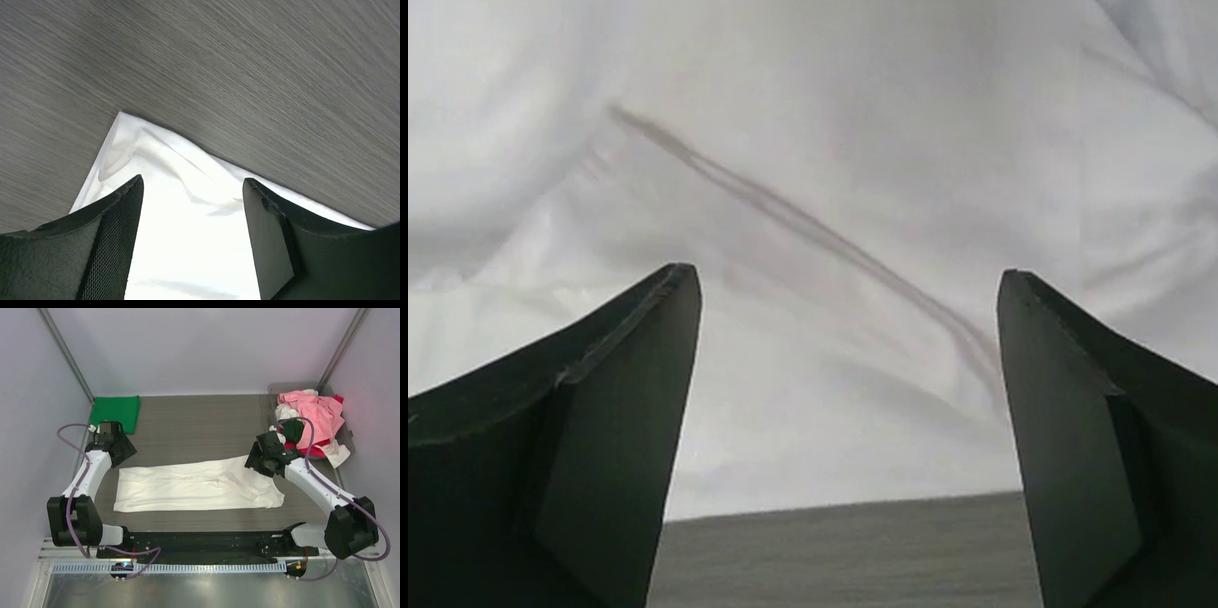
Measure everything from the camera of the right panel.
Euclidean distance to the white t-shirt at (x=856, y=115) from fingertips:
0.093 metres
